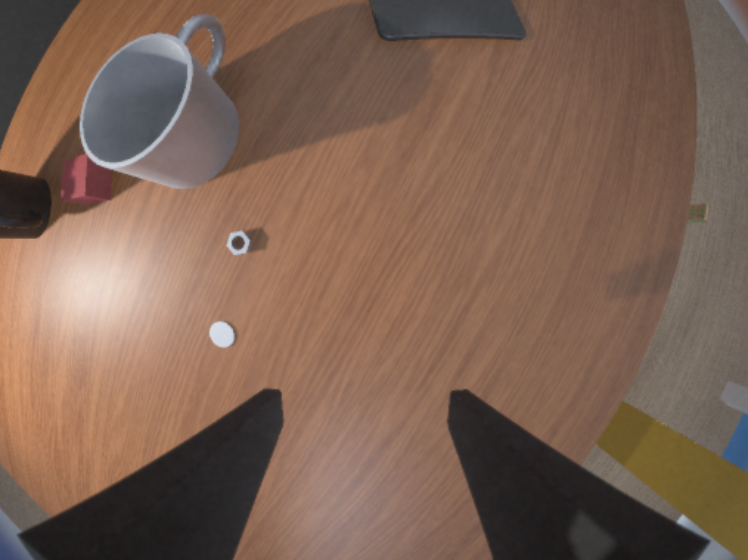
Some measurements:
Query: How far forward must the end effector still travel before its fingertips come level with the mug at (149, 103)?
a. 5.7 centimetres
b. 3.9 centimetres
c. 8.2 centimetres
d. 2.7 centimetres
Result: c.
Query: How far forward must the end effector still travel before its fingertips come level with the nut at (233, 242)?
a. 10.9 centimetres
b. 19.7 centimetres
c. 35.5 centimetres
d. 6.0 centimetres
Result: a.
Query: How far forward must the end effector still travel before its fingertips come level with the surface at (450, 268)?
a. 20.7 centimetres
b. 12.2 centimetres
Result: b.
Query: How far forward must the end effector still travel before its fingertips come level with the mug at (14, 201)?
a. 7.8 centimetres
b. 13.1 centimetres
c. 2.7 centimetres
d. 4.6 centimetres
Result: d.
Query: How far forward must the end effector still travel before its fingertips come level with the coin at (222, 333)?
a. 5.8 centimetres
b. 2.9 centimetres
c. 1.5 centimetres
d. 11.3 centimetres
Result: d.
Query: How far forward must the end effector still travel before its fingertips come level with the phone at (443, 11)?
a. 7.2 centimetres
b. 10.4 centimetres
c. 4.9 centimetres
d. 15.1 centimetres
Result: b.
